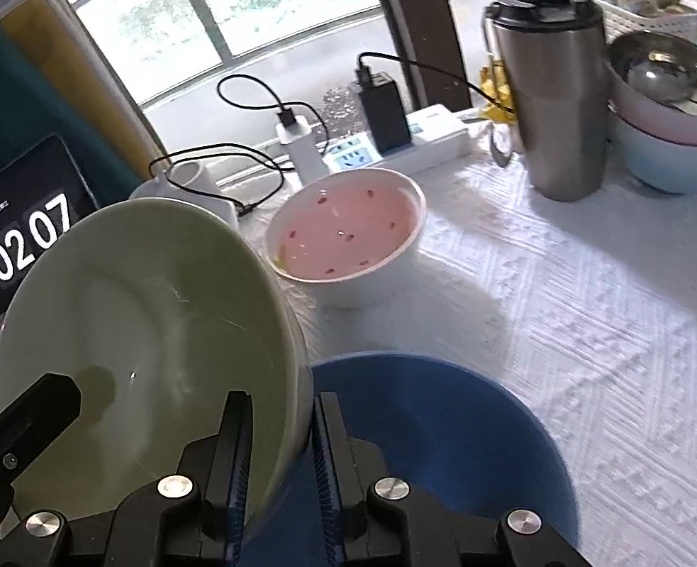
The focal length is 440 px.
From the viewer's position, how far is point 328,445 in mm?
95

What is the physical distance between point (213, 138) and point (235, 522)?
78.62 inches

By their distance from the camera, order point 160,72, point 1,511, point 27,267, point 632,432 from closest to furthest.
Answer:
point 1,511 < point 632,432 < point 27,267 < point 160,72

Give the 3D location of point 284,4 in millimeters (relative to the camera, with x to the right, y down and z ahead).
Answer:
(-228, -1195, 1585)

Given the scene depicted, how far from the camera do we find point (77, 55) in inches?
12.40

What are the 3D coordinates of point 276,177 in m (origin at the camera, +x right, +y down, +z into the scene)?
(-0.076, -0.115, 0.459)

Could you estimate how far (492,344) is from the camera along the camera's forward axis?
267mm

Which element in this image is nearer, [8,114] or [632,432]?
[632,432]

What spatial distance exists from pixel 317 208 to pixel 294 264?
5.2cm

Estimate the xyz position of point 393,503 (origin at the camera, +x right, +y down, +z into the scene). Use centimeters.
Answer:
(1.0, 4.2, 7.7)

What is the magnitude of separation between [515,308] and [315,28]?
5.981 ft

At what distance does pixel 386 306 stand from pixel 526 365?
0.109 m

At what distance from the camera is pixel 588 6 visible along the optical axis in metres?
0.215

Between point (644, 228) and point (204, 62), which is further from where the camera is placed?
point (204, 62)

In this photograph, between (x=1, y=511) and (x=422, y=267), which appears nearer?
(x=1, y=511)

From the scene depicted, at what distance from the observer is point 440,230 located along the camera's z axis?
0.348 meters

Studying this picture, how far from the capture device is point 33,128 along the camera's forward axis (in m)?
0.347

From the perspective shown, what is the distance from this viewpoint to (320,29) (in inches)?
66.02

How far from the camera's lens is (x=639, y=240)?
277mm

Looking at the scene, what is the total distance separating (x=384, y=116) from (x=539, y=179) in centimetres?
14.7

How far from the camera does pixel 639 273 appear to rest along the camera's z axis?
26.1 centimetres

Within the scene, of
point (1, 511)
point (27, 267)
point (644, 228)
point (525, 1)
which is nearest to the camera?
point (1, 511)

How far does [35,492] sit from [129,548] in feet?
0.287
